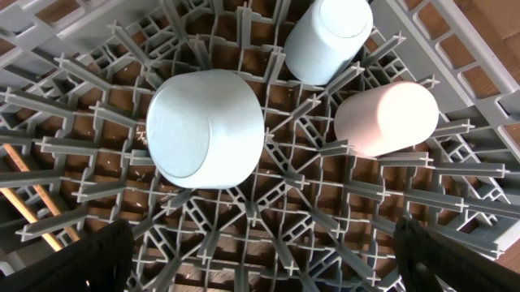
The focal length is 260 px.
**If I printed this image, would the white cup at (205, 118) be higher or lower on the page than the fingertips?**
higher

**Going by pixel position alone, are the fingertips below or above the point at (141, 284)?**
above

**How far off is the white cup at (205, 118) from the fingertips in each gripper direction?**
4.2 centimetres to the left; 0.5 centimetres up; 12.4 centimetres forward

